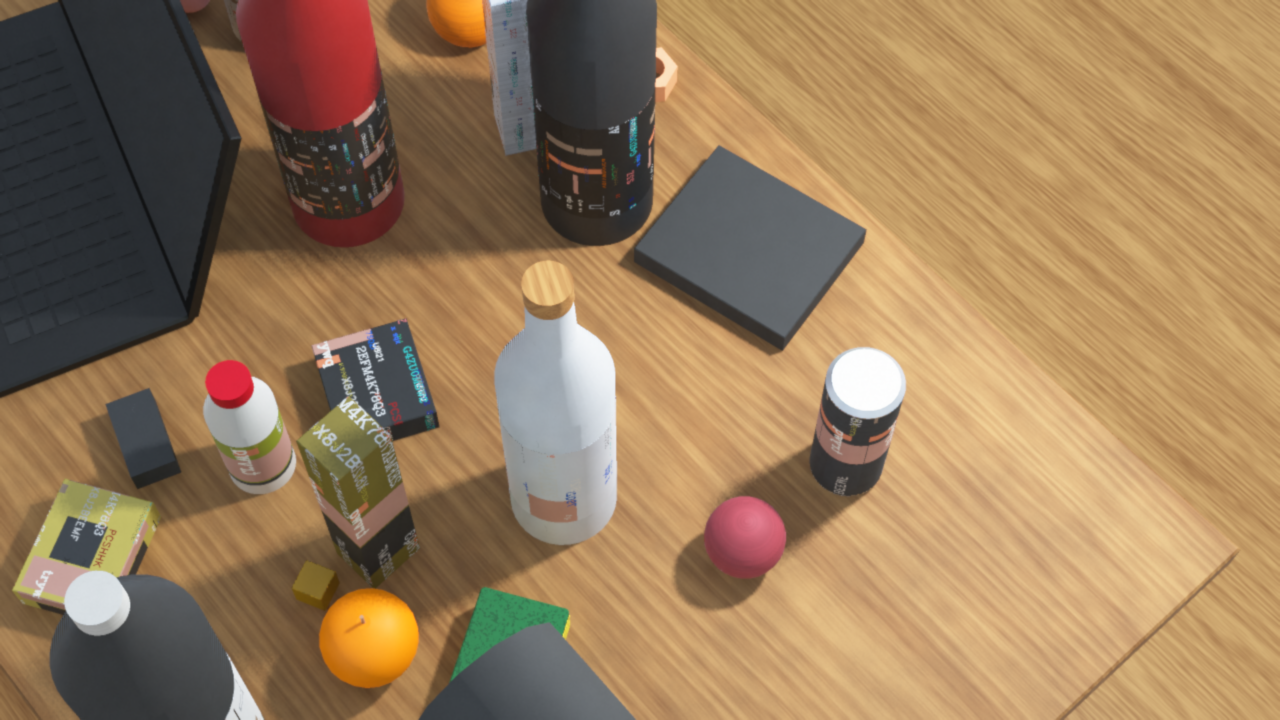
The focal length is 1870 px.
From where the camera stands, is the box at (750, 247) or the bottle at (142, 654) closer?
bottle
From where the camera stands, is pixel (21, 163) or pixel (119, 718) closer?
pixel (119, 718)
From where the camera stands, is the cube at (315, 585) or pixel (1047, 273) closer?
cube at (315, 585)
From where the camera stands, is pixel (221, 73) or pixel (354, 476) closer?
pixel (354, 476)
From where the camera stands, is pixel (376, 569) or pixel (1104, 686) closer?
pixel (376, 569)
